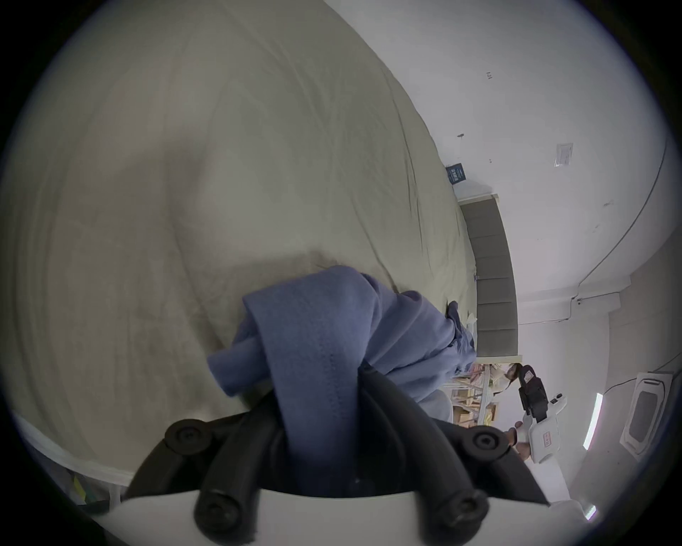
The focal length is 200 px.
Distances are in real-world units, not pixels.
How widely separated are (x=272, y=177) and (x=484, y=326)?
1.335 metres

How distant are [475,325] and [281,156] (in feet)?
4.058

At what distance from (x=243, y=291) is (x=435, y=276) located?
363 millimetres

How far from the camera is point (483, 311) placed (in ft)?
3.405

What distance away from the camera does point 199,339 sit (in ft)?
0.229

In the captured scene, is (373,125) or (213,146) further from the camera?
(373,125)

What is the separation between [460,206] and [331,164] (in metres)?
1.576

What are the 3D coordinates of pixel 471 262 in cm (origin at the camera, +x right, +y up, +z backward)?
(78.9, 7.1, -106.0)

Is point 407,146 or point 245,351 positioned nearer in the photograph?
point 245,351

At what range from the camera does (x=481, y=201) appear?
124.4 cm

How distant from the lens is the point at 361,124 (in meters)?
0.204

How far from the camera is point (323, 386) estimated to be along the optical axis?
0.071 meters

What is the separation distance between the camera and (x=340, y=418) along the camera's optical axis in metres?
0.068

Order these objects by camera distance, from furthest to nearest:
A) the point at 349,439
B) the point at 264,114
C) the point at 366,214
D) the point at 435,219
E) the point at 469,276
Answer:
the point at 469,276
the point at 435,219
the point at 366,214
the point at 264,114
the point at 349,439

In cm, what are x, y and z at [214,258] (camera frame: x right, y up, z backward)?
(-5.7, 0.7, -7.9)

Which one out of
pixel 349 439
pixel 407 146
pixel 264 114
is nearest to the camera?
pixel 349 439

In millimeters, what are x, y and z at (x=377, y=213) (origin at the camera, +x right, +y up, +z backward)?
(37, 63, -202)

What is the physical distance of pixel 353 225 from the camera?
16.6 centimetres

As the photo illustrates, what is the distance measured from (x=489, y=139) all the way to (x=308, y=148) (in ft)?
4.501

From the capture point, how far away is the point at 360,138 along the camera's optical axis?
19.7 centimetres

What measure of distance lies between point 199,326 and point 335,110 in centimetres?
22.2

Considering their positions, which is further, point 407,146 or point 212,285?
point 407,146

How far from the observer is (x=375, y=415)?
0.204ft
